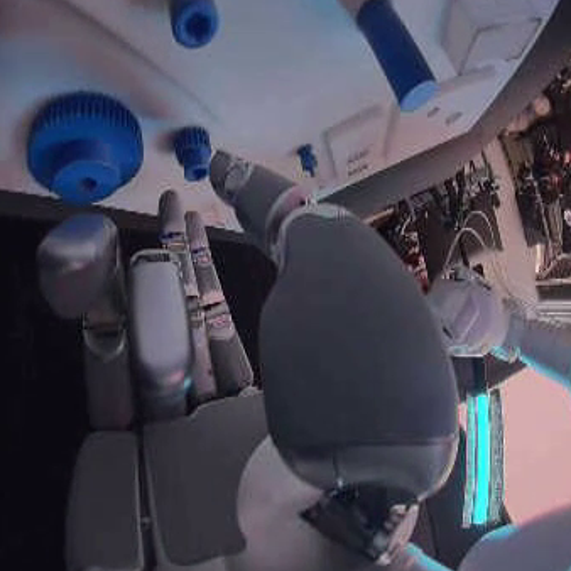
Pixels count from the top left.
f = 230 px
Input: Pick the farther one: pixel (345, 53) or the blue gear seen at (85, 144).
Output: It would be pixel (345, 53).
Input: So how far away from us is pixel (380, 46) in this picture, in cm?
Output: Looks like 6.5 cm.
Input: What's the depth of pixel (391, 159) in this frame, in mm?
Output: About 270 mm.
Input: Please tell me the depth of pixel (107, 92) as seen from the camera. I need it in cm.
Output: Roughly 6.4 cm.
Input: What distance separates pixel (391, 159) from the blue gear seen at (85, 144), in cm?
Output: Approximately 31.9 cm.
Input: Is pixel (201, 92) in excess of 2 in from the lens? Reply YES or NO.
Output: YES
